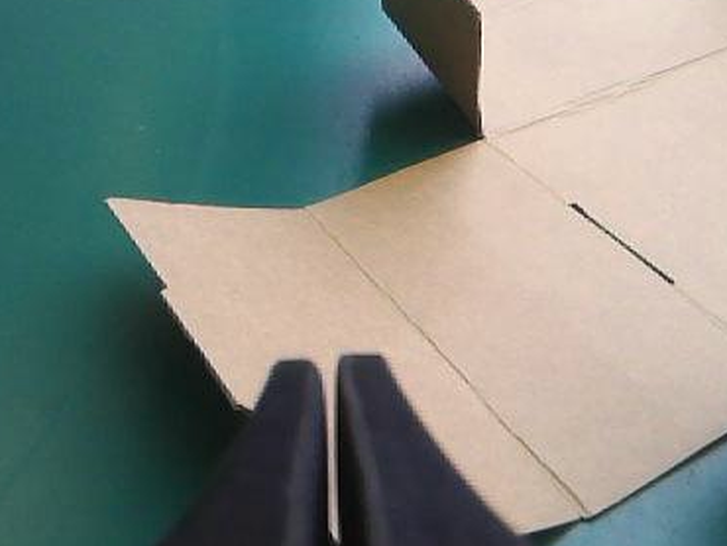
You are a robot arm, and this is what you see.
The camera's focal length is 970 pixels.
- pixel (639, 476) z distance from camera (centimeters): 33.1
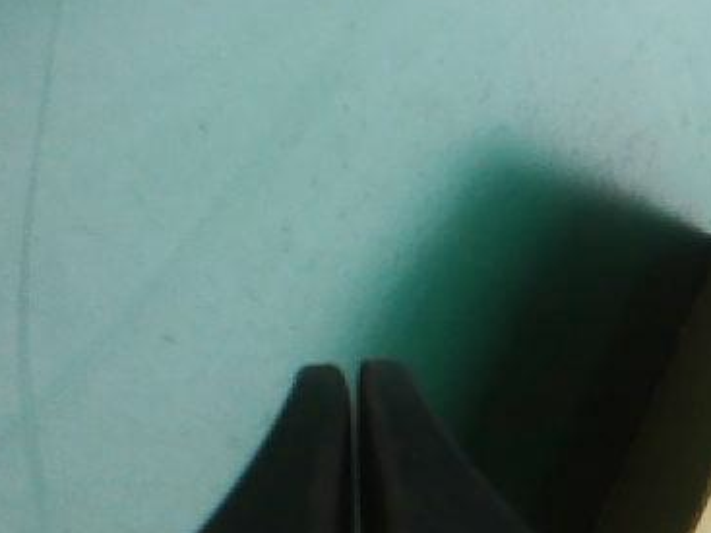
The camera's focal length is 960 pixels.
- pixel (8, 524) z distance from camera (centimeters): 20.7
